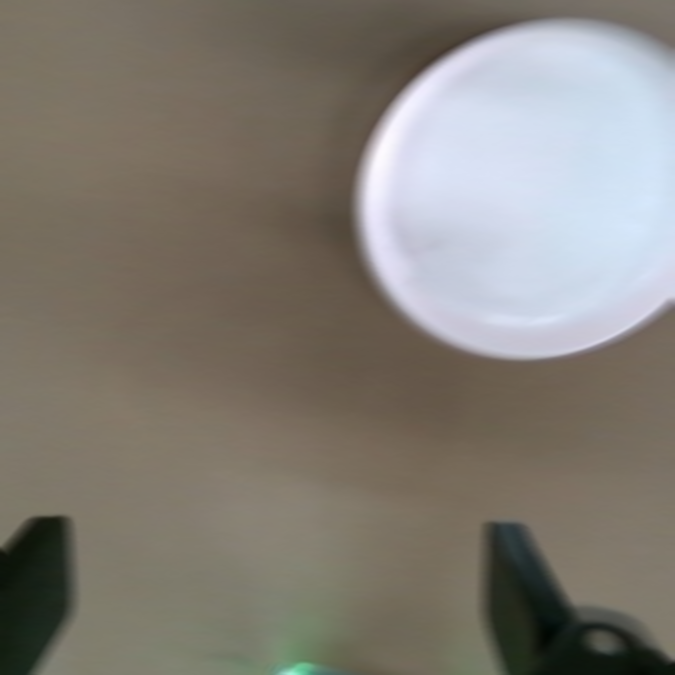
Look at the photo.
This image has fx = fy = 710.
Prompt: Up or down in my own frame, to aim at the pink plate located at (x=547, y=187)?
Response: Up.

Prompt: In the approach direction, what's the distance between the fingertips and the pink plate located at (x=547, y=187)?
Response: 231 millimetres.

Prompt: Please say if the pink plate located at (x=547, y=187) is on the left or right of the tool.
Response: Right.

